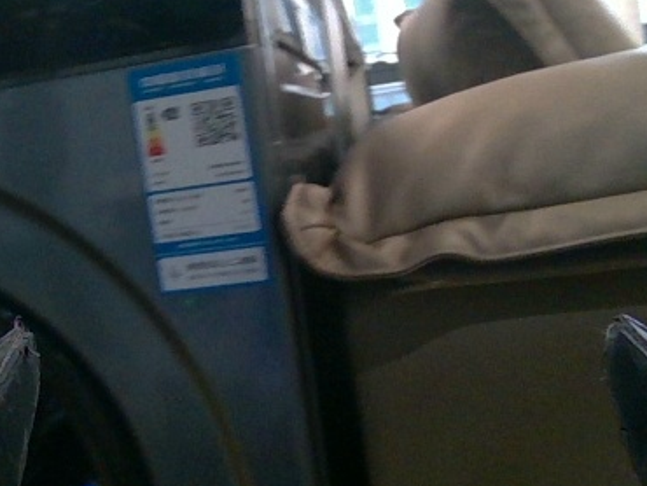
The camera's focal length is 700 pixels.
left shift needed to align gripper with the washing machine near (56, 133)?
A. No
B. Yes
=> B.
Along the line the hand is pointing, how far ahead of the fingertips does the washing machine near (56, 133) lie?
A. 296 mm
B. 131 mm
C. 197 mm
D. 445 mm
=> A.
